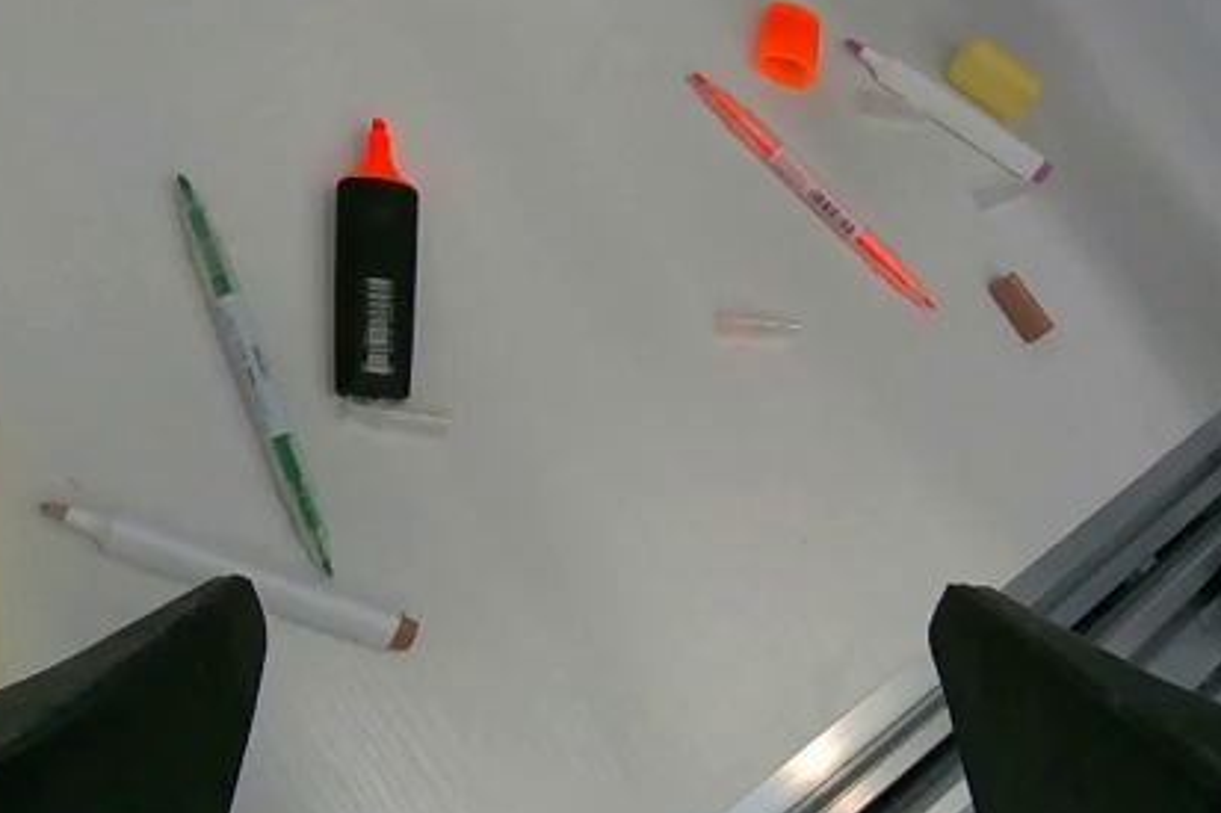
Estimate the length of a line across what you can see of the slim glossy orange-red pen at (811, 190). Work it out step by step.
Actual size ≈ 13.5 cm
Edges: (695, 74), (929, 308)
Size in pixels = √((929 - 695)² + (308 - 74)²) = 331 px
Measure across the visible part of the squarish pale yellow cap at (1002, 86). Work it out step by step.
Actual size ≈ 4.2 cm
Edges: (958, 51), (1030, 108)
Size in pixels = √((1030 - 958)² + (108 - 51)²) = 92 px
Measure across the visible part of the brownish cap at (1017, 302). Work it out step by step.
Actual size ≈ 3.3 cm
Edges: (997, 275), (1042, 337)
Size in pixels = √((1042 - 997)² + (337 - 275)²) = 77 px
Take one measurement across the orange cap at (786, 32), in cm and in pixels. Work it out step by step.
Actual size ≈ 3.6 cm
Edges: (786, 1), (786, 87)
Size in pixels = 87 - 1 = 86 px
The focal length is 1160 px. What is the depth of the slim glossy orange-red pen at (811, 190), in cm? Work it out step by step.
Distance = focal length · actual size / size in pixels = 1160 · 13.5 / 331 = 47.3 cm
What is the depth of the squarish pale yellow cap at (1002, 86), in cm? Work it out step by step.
Distance = focal length · actual size / size in pixels = 1160 · 4.2 / 92 = 53.0 cm
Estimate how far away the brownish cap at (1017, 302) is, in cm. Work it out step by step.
Distance = focal length · actual size / size in pixels = 1160 · 3.3 / 77 = 49.7 cm
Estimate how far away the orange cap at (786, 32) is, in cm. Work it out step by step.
Distance = focal length · actual size / size in pixels = 1160 · 3.6 / 86 = 48.6 cm
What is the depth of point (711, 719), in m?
0.39
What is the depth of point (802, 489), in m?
0.43
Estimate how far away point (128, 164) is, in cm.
36.2
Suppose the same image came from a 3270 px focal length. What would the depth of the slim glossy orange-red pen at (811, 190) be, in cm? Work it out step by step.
Distance = focal length · actual size / size in pixels = 3270 · 13.5 / 331 = 133.4 cm
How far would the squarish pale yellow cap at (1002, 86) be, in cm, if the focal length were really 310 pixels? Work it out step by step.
Distance = focal length · actual size / size in pixels = 310 · 4.2 / 92 = 14.2 cm
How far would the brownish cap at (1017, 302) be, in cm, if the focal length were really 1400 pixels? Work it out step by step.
Distance = focal length · actual size / size in pixels = 1400 · 3.3 / 77 = 60.0 cm
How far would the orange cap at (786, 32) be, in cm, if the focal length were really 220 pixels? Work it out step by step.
Distance = focal length · actual size / size in pixels = 220 · 3.6 / 86 = 9.2 cm
